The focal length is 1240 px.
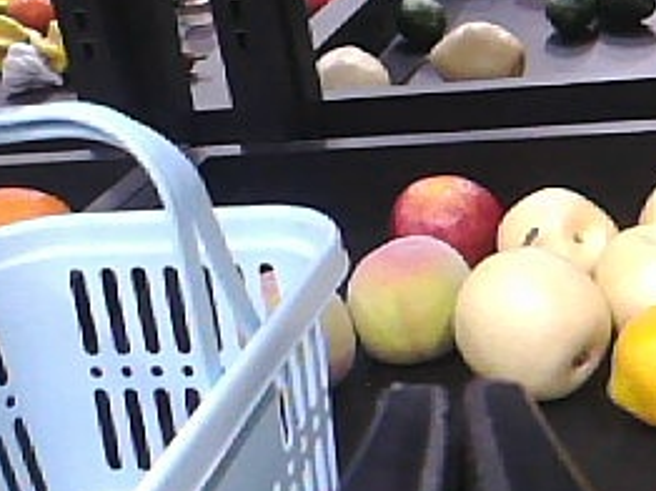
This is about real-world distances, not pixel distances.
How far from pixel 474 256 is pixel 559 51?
1.821 ft

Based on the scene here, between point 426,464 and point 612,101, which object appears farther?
point 612,101

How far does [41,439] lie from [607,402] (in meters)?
0.293

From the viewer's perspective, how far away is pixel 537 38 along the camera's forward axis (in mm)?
1340

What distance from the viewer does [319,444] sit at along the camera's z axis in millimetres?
559

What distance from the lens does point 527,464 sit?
0.099 m

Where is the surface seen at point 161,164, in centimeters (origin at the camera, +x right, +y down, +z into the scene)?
(-5.5, -2.7, 41.7)

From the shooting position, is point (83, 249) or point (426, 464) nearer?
point (426, 464)

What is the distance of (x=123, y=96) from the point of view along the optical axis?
3.296ft

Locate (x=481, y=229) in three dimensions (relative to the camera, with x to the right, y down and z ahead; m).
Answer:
(0.099, -0.010, 0.800)

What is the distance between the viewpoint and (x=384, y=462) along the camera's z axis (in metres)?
0.100

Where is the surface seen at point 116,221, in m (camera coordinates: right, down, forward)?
(-0.101, -0.012, 0.609)

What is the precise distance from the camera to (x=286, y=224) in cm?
57.8

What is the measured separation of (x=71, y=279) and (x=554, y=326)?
0.808 ft

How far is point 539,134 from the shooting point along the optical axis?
878mm

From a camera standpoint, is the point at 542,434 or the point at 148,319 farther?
the point at 148,319

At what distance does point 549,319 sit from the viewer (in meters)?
0.648

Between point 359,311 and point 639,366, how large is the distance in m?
0.183

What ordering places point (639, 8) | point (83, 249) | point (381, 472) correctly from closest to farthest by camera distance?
point (381, 472) < point (83, 249) < point (639, 8)

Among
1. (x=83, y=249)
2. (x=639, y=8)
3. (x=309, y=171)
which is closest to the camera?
(x=83, y=249)

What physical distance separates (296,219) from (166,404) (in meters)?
0.136

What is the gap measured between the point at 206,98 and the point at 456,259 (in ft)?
2.123

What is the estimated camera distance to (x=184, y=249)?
42.1 cm
